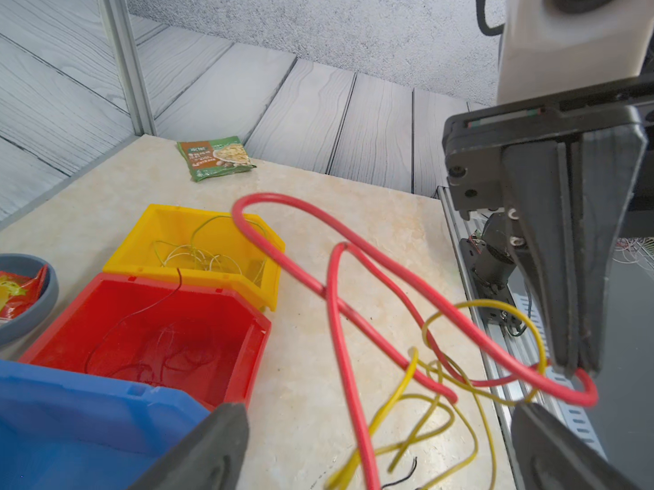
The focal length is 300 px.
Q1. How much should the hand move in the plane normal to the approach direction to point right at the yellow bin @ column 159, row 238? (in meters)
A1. Left by 0.285 metres; down by 0.092 metres

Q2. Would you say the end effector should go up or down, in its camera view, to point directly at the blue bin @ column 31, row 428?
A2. Down

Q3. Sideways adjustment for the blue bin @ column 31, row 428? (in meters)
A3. Left by 0.286 metres

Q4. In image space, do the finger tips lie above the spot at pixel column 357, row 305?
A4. No

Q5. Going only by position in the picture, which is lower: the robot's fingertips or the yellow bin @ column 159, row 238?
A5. The robot's fingertips

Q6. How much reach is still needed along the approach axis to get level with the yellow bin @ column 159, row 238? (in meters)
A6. 0.299 metres

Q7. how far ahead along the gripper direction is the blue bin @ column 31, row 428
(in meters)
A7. 0.096 metres

